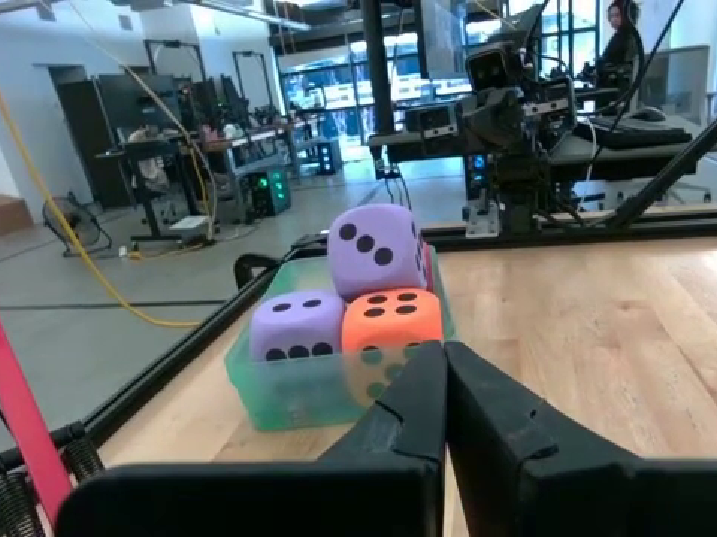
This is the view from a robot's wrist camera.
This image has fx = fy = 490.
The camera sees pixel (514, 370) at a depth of 41.9 centimetres.
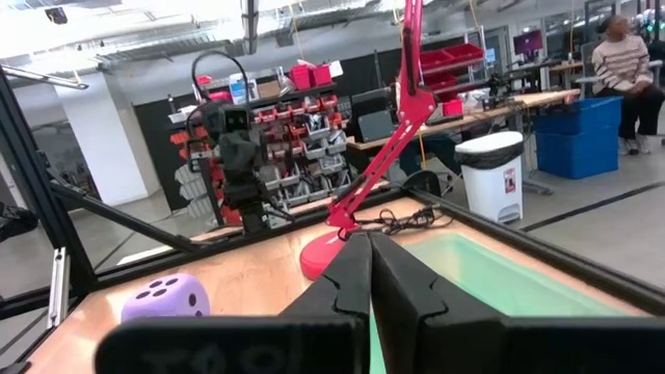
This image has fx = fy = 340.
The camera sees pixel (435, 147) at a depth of 273.0 centimetres.
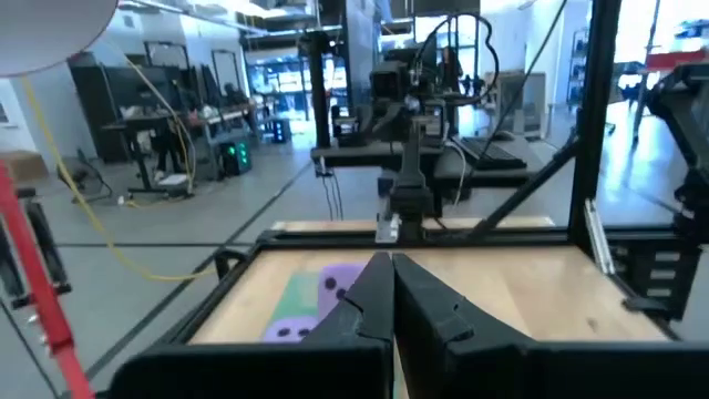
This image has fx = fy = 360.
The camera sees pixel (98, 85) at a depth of 459.3 centimetres.
